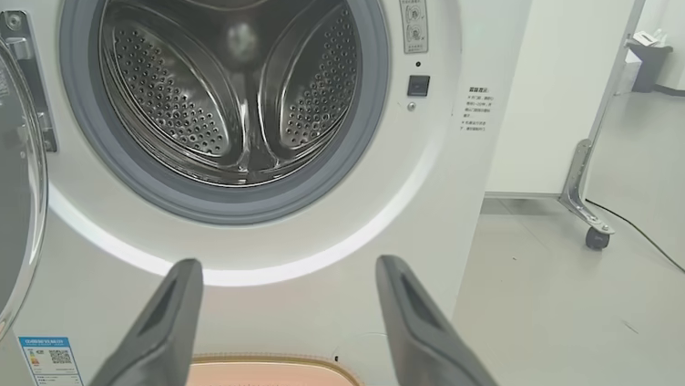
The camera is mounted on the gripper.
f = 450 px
| the spot at pixel (616, 181) minus the spot at pixel (17, 43) depth | 115 cm |
| camera-to-spot at pixel (679, 198) distance | 146 cm |
| the spot at pixel (494, 297) depth | 99 cm |
| the spot at pixel (679, 209) depth value | 139 cm |
| the spot at pixel (579, 217) depth value | 122 cm |
| the spot at pixel (104, 226) depth value | 48 cm |
